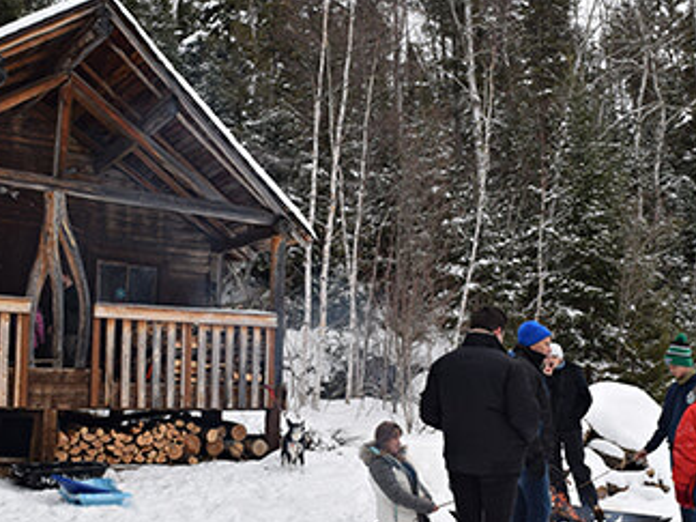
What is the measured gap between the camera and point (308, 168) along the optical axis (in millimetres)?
21899

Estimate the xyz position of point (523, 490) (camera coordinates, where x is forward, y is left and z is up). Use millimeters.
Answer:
(5302, -1127, -1483)

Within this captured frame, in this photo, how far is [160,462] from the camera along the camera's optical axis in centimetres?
1025

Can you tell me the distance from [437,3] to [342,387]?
469 inches

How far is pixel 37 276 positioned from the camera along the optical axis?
9572mm

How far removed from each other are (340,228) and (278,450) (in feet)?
40.8

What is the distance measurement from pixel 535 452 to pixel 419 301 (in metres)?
11.6

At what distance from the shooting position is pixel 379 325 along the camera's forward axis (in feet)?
74.0

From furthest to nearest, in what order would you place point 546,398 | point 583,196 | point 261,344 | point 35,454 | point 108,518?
point 583,196 > point 261,344 > point 35,454 > point 108,518 > point 546,398

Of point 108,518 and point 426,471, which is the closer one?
point 108,518

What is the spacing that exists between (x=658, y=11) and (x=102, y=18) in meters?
22.4

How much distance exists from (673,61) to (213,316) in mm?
23989

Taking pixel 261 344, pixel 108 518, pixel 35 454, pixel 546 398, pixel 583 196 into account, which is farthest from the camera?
pixel 583 196

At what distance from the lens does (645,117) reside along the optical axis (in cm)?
2753

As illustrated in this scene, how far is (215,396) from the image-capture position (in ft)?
35.1

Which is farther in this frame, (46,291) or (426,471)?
(46,291)

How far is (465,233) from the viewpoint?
2189cm

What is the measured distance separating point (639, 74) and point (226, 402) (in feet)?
81.5

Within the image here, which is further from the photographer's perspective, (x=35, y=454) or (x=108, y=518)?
(x=35, y=454)

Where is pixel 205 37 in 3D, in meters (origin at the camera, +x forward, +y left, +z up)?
(24.97, 4.40, 6.86)

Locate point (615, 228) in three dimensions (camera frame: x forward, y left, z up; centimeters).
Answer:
(1930, -623, 75)

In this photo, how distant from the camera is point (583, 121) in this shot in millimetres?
20471

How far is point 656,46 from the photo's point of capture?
26004 millimetres
